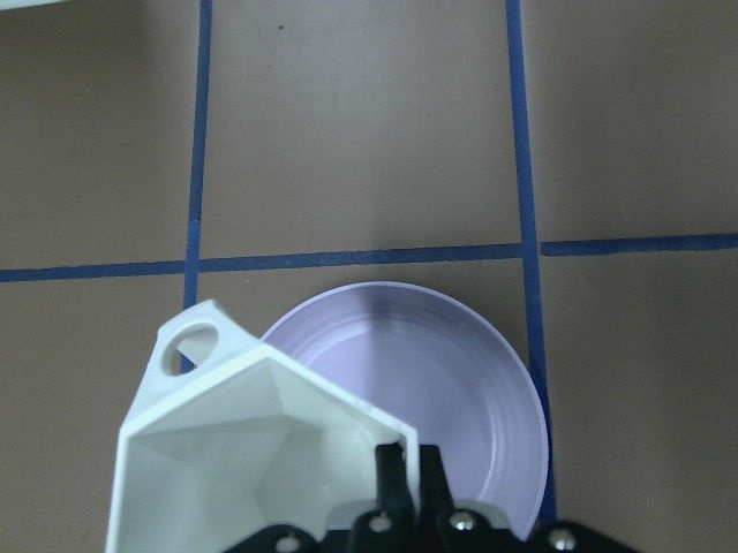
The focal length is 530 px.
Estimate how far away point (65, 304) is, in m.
0.398
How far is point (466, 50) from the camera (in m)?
0.381
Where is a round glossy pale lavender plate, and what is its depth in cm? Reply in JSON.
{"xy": [460, 381], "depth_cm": 33.9}
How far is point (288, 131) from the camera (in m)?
0.392
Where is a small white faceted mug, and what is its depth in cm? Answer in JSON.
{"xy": [247, 451], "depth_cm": 20.0}
